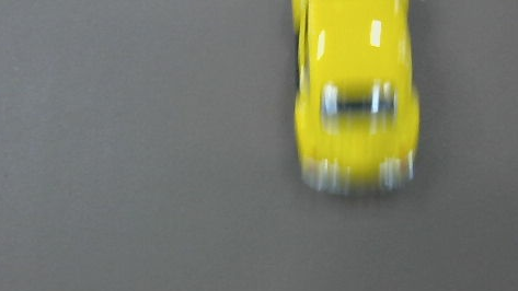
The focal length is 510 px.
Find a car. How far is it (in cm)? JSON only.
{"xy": [356, 102], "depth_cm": 18.4}
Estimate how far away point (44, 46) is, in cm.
22.9
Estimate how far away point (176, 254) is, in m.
0.201
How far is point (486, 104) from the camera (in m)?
0.212
